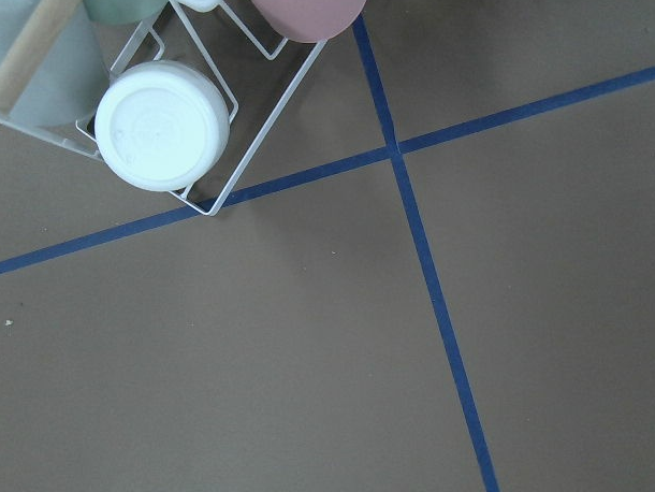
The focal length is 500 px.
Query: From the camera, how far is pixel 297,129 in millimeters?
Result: Estimated at 396 millimeters.
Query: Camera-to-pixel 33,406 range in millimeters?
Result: Pixel 33,406 sits about 414 millimeters away.
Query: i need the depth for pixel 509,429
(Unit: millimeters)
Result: Pixel 509,429 sits about 387 millimeters away.
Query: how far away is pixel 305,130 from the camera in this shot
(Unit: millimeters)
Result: It's 395 millimeters away.
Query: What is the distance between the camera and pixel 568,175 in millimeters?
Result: Roughly 382 millimeters.
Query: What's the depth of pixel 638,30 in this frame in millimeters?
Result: It's roughly 376 millimeters from the lens.
